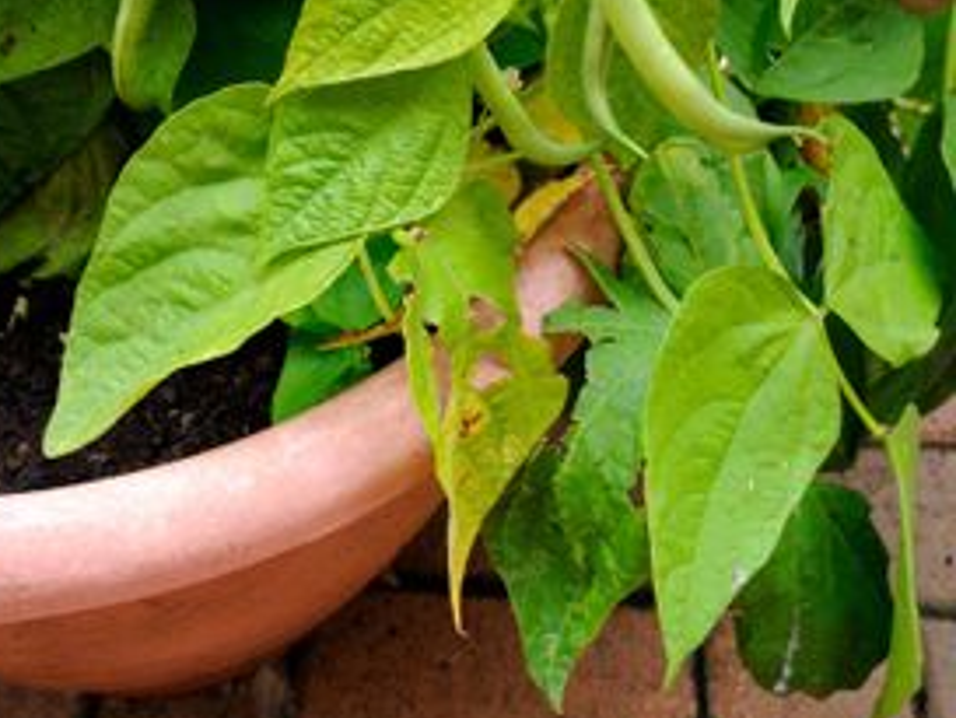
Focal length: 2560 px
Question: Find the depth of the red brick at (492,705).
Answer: About 118.4 cm.

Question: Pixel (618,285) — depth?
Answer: About 89.5 cm.

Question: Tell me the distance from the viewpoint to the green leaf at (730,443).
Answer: About 79.0 cm.

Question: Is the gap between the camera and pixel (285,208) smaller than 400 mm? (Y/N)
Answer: N.

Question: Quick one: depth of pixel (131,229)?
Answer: About 82.7 cm.

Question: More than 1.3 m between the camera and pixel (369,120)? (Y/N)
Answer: N.

